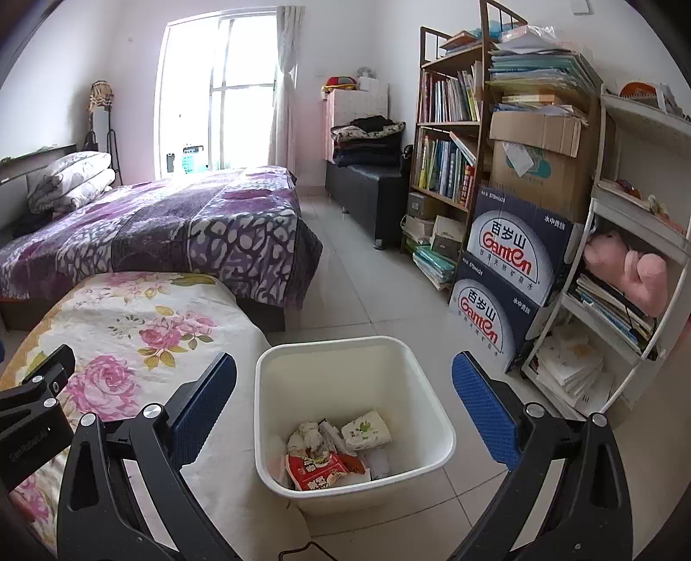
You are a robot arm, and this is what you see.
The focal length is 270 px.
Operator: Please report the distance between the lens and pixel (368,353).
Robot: Approx. 0.400m
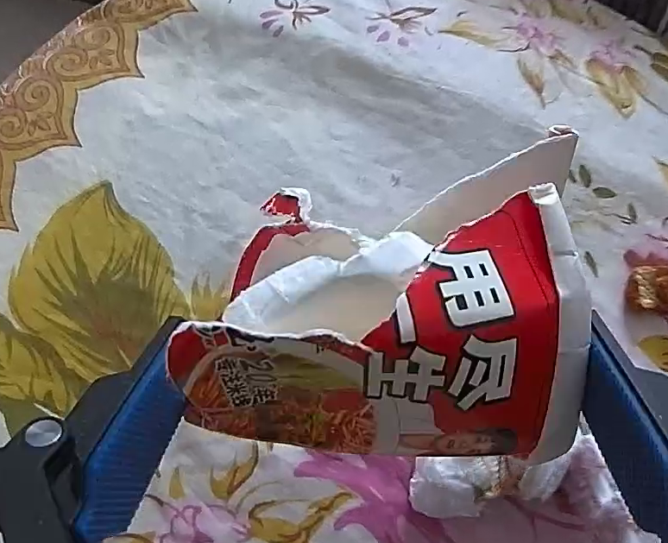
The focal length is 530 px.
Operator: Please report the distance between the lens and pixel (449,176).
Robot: Approx. 0.266m
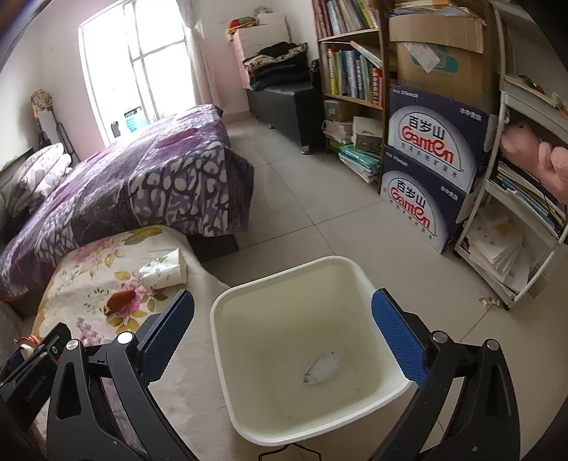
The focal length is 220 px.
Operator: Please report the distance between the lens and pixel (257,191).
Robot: Approx. 0.993m
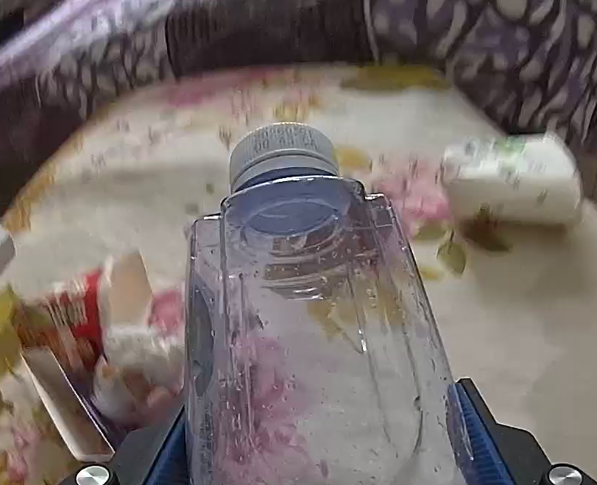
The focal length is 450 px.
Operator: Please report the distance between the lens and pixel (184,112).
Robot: Approx. 0.460m
